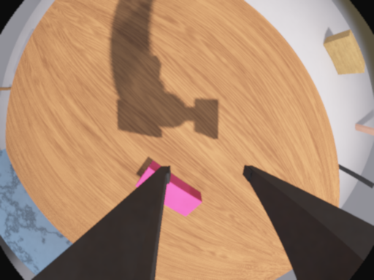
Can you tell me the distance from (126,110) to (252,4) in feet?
5.185

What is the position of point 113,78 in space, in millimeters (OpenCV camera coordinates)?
(-112, -95, 168)

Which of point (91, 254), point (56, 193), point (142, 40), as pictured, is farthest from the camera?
point (56, 193)

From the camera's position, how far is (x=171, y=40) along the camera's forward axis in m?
0.156

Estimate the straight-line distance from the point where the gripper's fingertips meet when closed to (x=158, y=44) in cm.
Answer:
18.4

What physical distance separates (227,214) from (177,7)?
0.385m

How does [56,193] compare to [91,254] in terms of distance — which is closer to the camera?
[91,254]

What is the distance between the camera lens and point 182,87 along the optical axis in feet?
0.570

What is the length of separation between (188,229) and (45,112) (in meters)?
0.416

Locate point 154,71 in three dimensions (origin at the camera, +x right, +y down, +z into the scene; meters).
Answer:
(-0.046, -0.096, 0.168)

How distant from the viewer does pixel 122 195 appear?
215 millimetres

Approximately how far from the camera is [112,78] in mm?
168

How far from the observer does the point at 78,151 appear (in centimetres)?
19.5

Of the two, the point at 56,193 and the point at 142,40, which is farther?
the point at 56,193

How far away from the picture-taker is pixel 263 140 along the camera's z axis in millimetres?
191

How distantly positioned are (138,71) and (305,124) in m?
0.306

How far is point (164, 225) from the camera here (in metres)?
0.232

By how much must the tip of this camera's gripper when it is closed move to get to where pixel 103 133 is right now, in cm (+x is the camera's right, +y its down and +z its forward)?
(-15.6, -3.9, 6.8)

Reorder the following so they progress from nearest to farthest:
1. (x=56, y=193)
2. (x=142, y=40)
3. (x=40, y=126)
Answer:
(x=142, y=40)
(x=40, y=126)
(x=56, y=193)

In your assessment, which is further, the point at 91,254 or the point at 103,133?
the point at 103,133

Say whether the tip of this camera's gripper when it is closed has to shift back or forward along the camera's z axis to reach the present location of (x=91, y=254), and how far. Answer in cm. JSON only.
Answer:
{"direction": "back", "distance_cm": 9.7}

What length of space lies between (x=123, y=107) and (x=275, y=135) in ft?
0.812

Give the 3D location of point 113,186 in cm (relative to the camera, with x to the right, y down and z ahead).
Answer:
(-13.6, 8.7, 21.1)

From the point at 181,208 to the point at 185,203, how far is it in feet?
0.043

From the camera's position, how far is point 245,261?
29.0cm

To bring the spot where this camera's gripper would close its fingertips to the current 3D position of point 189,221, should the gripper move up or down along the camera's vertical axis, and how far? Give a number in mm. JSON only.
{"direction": "down", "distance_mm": 132}

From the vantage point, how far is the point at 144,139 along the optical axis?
0.190m
